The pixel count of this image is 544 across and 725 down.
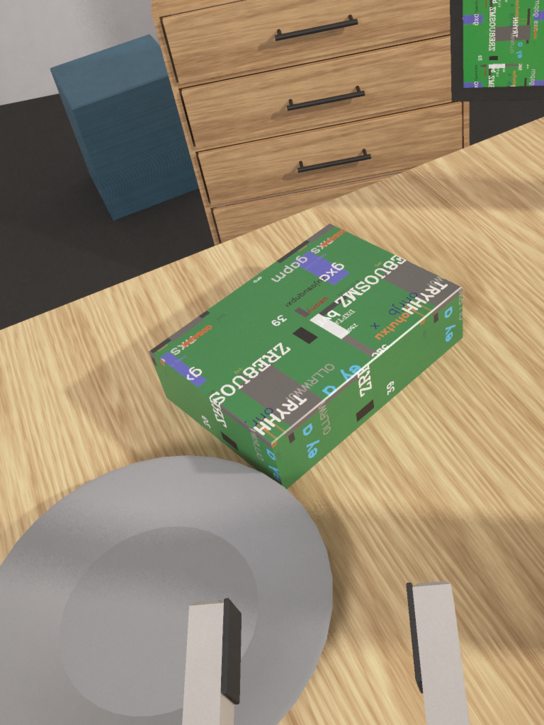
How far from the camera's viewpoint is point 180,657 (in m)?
0.453

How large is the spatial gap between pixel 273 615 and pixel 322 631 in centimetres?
3.5

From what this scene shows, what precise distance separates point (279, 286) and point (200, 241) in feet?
5.775

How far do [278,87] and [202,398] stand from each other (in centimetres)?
129.1

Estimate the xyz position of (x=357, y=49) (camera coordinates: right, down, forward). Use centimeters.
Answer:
(17.2, -63.2, 165.5)

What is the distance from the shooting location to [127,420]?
0.593 metres

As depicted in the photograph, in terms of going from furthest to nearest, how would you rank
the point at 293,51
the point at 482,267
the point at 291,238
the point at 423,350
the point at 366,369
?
the point at 293,51, the point at 291,238, the point at 482,267, the point at 423,350, the point at 366,369

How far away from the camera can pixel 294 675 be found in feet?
1.381

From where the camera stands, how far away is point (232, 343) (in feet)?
1.830

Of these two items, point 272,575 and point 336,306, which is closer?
point 272,575

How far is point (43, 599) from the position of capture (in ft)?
1.601

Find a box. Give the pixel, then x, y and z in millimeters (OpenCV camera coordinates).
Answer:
(309, 350), at (24, -8, 540)

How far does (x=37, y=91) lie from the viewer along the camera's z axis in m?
3.155

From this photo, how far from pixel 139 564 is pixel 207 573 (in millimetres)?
44

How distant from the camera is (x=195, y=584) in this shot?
0.483 metres

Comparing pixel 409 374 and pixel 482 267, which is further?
pixel 482 267

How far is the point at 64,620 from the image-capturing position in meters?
0.481

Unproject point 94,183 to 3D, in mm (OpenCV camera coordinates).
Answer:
(-568, -573, 2629)
